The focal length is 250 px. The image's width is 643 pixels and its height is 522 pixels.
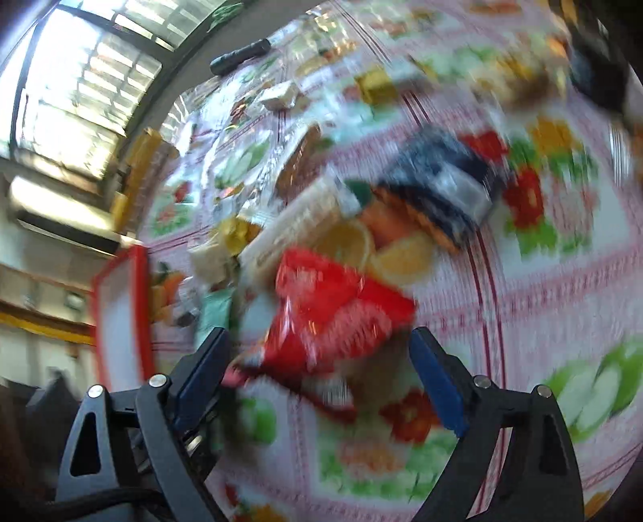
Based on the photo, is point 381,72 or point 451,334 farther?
point 381,72

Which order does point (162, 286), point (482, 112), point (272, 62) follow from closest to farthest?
point (482, 112) < point (162, 286) < point (272, 62)

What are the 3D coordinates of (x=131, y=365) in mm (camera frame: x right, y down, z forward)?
(-257, 138, 246)

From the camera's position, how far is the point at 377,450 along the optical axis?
106 millimetres

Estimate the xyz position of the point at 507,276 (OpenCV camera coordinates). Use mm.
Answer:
(91, 6, 94)

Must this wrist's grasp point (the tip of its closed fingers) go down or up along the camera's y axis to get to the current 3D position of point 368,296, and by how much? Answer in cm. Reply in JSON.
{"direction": "up", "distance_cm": 2.2}

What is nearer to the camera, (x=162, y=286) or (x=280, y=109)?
(x=280, y=109)

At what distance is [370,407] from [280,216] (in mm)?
130

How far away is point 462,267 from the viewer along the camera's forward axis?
0.109 metres

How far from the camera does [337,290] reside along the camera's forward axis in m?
0.114

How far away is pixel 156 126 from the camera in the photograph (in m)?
1.050

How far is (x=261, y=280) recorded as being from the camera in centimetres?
16.6

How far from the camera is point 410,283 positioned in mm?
122

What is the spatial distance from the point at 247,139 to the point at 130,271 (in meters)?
0.238

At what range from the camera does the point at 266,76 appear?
0.945 feet

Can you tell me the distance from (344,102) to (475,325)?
0.196 meters

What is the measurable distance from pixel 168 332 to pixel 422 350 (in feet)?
0.830

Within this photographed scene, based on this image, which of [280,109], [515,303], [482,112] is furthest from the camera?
[280,109]

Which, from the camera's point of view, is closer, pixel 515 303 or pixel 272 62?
pixel 515 303

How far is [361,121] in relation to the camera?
0.165 meters

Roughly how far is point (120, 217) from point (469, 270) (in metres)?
0.464

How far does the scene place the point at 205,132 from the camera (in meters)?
0.311

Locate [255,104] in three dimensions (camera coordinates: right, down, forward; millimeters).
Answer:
(-83, -211, 269)

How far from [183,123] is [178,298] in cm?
34.0

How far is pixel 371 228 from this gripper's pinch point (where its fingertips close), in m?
0.067

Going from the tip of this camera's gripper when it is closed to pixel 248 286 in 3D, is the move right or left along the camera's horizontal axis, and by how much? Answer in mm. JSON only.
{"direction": "left", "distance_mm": 56}

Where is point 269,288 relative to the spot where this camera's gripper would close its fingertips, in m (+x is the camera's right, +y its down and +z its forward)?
(-0.036, -0.020, 0.046)
